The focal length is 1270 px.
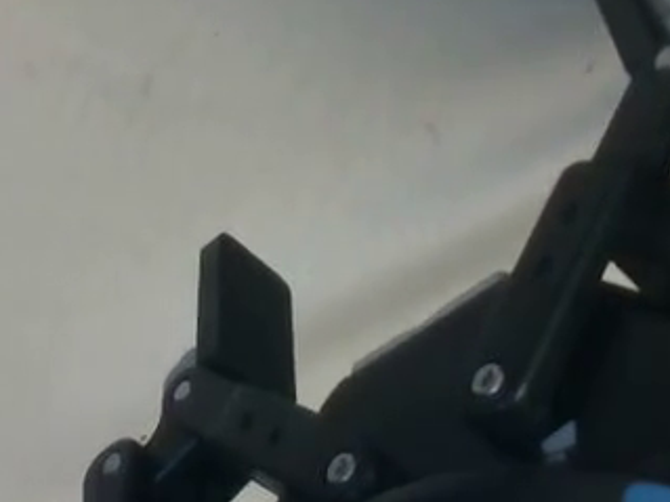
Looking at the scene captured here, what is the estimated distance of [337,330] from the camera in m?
0.603

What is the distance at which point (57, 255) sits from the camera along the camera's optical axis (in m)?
0.558

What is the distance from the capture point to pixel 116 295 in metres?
0.571

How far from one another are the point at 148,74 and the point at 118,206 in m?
0.060

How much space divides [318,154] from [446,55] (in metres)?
0.070

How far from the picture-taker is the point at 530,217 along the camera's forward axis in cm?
60.7

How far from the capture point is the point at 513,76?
22.89 inches

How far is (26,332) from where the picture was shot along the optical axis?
1.860ft

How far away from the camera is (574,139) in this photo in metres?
0.598

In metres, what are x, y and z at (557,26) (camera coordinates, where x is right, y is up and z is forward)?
(0.098, 0.099, 0.579)

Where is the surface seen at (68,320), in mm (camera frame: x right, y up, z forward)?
(-120, -31, 569)

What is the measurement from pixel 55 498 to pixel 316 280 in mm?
162

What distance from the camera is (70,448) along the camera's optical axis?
59.0cm

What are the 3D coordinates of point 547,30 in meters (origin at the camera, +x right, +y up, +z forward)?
(0.093, 0.097, 0.578)

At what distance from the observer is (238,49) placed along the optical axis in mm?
548
